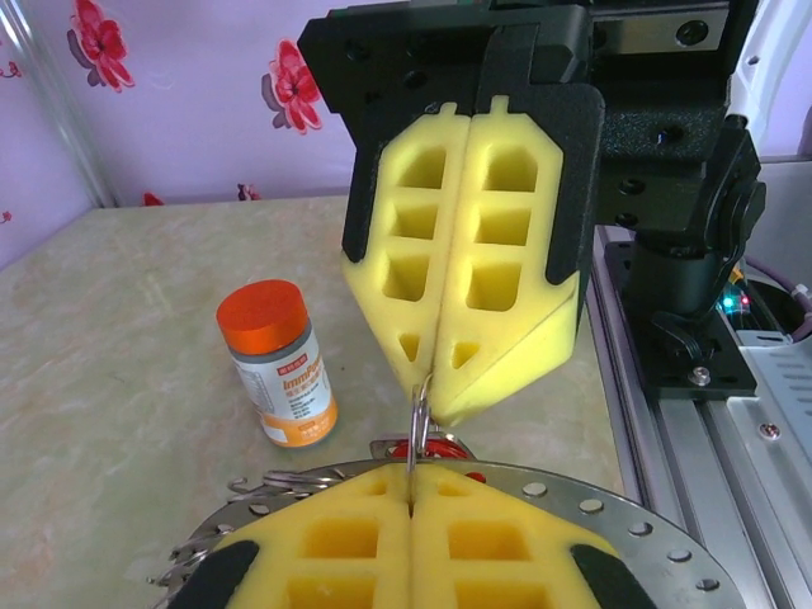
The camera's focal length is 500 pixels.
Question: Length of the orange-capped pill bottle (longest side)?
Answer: About 11.4 cm.

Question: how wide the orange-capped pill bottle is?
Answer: About 4.8 cm.

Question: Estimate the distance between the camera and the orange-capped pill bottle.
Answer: About 28.4 cm.

